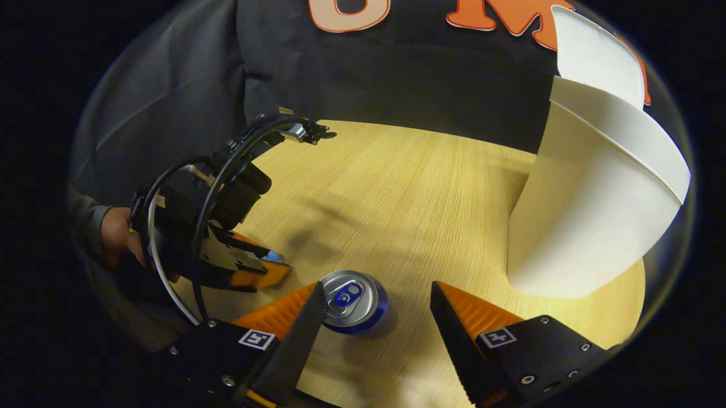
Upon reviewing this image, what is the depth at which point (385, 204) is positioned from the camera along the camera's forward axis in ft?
1.205

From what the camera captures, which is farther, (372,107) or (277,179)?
(372,107)

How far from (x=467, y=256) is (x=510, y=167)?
0.324 metres

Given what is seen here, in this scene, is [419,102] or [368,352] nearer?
[368,352]

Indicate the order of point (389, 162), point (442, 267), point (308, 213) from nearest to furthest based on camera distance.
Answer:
point (442, 267) → point (308, 213) → point (389, 162)

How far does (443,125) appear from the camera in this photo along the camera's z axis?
542 millimetres

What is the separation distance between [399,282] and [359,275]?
0.110 m

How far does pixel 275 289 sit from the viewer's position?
25.4 centimetres

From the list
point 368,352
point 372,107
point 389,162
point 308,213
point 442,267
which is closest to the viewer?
point 368,352

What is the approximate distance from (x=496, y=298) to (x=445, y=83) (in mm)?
542

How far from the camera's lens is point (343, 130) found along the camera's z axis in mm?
632

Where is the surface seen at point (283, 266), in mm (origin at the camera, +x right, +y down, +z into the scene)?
(-107, 95, 257)

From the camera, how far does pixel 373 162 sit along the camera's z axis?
0.473 metres

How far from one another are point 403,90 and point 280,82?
41.0 cm

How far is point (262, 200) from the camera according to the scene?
1.312ft

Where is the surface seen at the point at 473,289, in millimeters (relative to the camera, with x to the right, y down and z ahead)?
(142, 129, 227)

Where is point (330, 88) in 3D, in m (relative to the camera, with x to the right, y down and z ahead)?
(-0.112, -0.430, 0.594)

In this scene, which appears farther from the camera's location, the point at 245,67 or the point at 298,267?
the point at 245,67

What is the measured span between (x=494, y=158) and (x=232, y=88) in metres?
0.869

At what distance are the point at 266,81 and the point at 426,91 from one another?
523 mm

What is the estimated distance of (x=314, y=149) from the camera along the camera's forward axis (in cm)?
54.4

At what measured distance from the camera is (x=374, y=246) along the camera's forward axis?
0.301 m

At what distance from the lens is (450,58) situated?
0.361m
